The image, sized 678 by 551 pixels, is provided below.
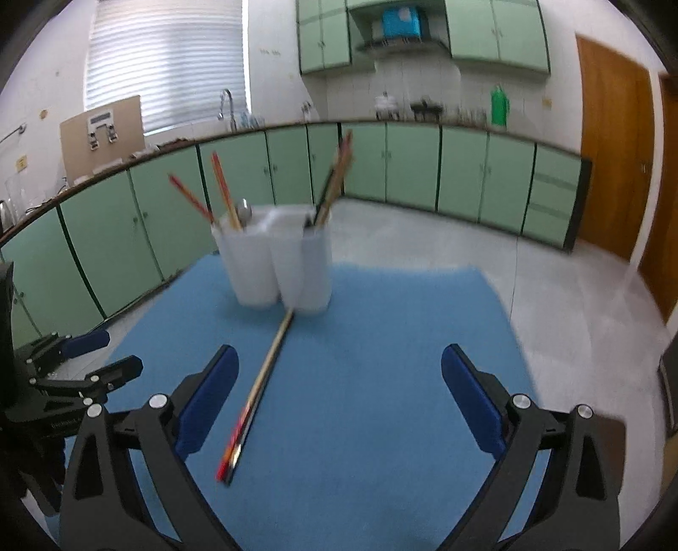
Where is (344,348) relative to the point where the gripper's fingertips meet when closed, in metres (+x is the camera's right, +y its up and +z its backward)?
(0.003, -0.047, -0.171)

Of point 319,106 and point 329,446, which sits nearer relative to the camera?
point 329,446

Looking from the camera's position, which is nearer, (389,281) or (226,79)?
(389,281)

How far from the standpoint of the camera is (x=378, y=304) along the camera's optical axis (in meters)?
0.36

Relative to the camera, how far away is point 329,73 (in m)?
2.14

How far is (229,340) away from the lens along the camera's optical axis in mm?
315

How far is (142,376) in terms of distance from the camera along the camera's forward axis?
0.830 ft

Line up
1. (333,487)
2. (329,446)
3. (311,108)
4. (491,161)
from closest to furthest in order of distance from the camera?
(333,487) < (329,446) < (491,161) < (311,108)

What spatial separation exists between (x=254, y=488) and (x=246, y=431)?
60mm

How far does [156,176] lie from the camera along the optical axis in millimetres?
1053

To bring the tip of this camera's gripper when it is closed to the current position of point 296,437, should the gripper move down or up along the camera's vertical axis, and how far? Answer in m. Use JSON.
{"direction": "down", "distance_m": 0.113}

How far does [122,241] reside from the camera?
3.270ft

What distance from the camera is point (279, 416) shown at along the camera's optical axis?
0.23 meters

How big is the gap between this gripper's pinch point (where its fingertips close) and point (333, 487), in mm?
144

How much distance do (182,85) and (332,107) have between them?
1.77 metres

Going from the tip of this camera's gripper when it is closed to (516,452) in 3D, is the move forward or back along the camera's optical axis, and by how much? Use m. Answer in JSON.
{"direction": "back", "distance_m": 0.087}

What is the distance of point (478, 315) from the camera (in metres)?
0.33

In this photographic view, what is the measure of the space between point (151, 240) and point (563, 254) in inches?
109.59

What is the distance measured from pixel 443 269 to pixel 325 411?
128.2cm

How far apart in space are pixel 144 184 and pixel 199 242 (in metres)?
0.52

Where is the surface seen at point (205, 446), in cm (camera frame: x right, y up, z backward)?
(-13.3, -16.6, -19.1)

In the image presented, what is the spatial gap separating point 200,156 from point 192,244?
0.53m

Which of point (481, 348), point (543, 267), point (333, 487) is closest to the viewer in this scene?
point (333, 487)

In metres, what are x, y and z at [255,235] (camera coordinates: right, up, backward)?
(-0.098, 0.048, -0.286)

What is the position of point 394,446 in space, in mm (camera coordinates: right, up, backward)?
(49, -153, -195)

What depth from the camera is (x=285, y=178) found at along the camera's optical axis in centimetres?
180.7
